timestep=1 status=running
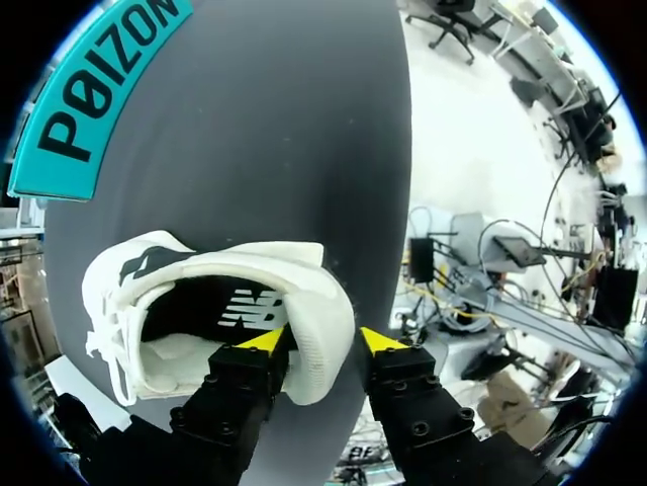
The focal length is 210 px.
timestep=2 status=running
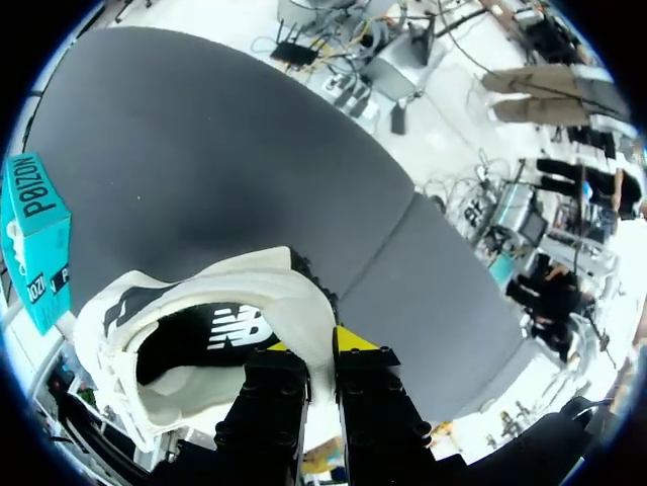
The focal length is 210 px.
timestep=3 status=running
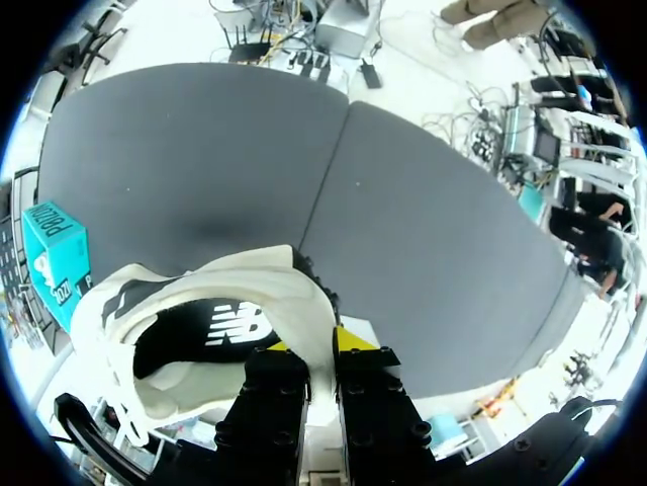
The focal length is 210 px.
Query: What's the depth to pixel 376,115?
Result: around 29cm
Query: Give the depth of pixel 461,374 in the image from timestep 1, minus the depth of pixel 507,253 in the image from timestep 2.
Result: -61cm
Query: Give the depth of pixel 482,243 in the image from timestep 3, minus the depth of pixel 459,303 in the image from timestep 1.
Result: -43cm
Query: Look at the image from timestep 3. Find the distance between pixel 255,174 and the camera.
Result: around 31cm
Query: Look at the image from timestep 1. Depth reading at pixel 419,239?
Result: around 85cm
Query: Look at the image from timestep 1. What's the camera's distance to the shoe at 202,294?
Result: around 14cm
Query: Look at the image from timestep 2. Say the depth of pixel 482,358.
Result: around 59cm
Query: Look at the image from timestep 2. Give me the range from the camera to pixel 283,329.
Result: around 9cm
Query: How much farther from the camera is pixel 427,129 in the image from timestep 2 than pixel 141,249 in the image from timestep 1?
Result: 89cm
